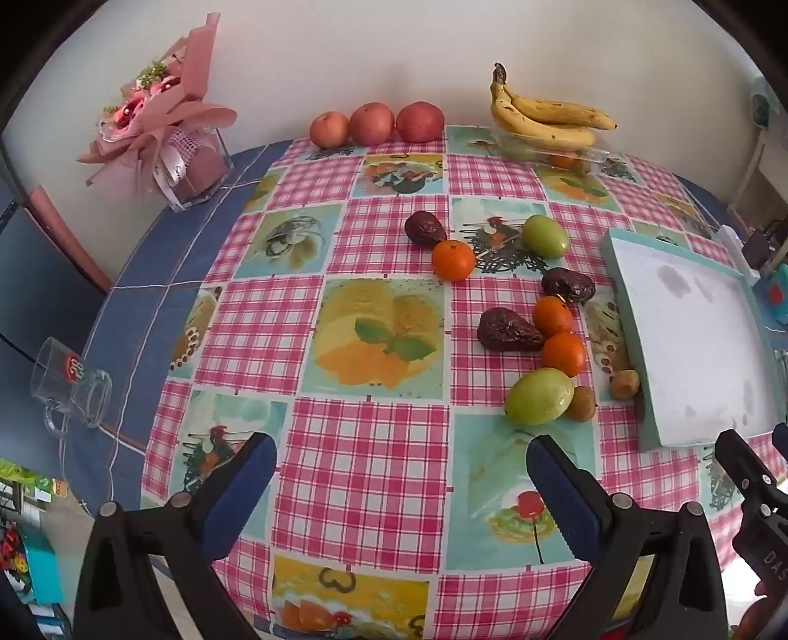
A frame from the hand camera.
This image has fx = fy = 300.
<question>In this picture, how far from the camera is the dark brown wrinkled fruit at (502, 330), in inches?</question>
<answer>8.2 inches</answer>
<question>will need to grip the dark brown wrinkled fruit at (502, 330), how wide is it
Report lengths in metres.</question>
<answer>0.030 metres</answer>
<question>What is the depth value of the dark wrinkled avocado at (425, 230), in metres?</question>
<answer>0.266 metres</answer>
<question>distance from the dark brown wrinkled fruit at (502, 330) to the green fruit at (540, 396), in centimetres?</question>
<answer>5.6 centimetres</answer>
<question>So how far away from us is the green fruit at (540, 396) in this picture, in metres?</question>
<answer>0.176 metres</answer>
